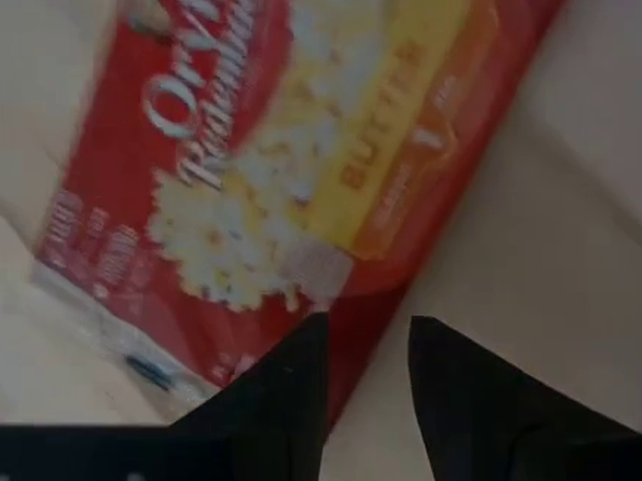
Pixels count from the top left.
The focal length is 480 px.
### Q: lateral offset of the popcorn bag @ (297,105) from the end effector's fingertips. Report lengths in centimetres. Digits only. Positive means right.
-1.8

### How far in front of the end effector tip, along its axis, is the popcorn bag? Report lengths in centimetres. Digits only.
2.2

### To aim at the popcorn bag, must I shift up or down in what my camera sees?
up

